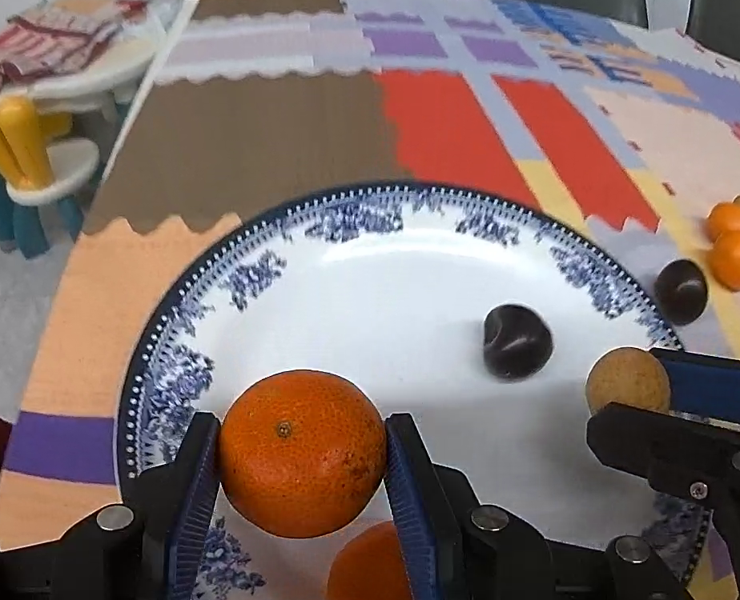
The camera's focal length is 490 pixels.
Input: please estimate depth for the point at (374, 114)
A rough figure will do. Tell me briefly.
Output: Roughly 12 inches from the viewpoint.
Input: please estimate depth for the blue-and-white plate at pixel (387, 254)
A rough figure will do. Tell me briefly.
Output: Estimated at 8 inches.
Input: I want to know how far the dark plum at pixel (516, 339) is from the camera. A rough figure will do. Tell me briefly.
Output: 7 inches or so.
